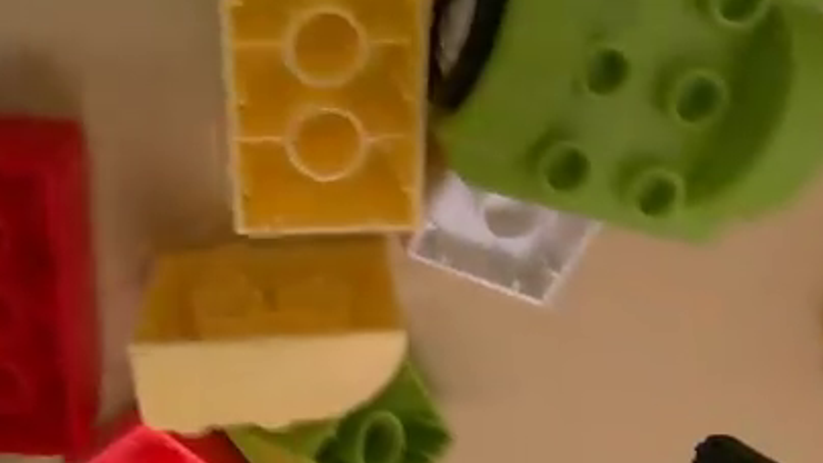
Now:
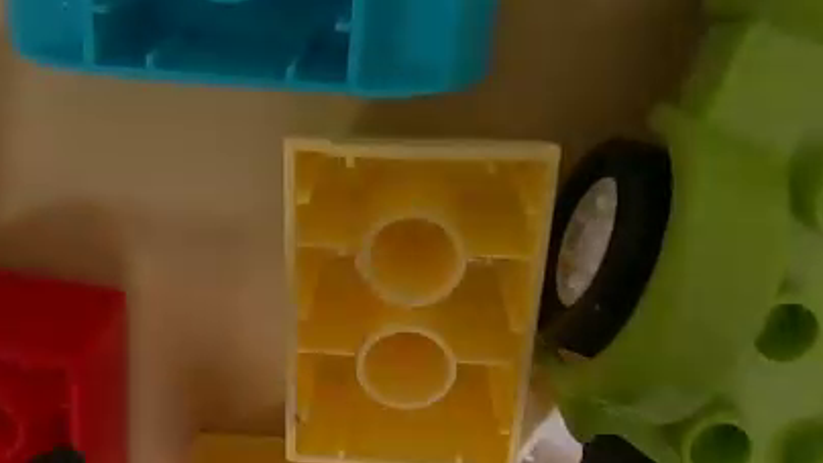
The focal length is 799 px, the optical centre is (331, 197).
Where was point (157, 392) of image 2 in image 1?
[116, 220]
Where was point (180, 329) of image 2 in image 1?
[132, 158]
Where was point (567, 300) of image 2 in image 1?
[445, 70]
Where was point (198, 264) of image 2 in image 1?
[144, 96]
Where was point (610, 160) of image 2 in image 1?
out of view
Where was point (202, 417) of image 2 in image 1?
[157, 238]
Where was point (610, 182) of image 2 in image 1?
out of view
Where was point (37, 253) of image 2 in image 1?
[2, 100]
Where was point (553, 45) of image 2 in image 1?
out of view
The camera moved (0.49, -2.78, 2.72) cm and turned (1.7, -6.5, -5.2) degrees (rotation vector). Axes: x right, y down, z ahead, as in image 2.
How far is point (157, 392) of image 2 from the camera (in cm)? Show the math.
In image 1: (116, 220)
Lens distortion: small
Without the rotation = (116, 220) rotated by (-1.7, 6.5, 5.2) degrees = (208, 228)
Parallax in y = 228 - 392 = -164 px
Pixels from centre = 228 - 197 = 31 px
Depth = (focal length * move down - pixels from centre * move ahead) / parallax = (799 * (-2.78) - 31 * 2.72) / (-164) = (-2221.22 - 84.32) / (-164) = -2305.54 / (-164) = 14.1 cm
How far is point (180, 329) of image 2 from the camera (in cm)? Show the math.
In image 1: (132, 158)
Lens distortion: small
Without the rotation = (132, 158) rotated by (-1.7, 6.5, 5.2) degrees = (229, 169)
Parallax in y = 169 - 329 = -160 px
Pixels from centre = 169 - 197 = -28 px
Depth = (focal length * move down - pixels from centre * move ahead) / parallax = (799 * (-2.78) - (-28) * 2.72) / (-160) = (-2221.22 - (-76.16)) / (-160) = -2145.06 / (-160) = 13.4 cm
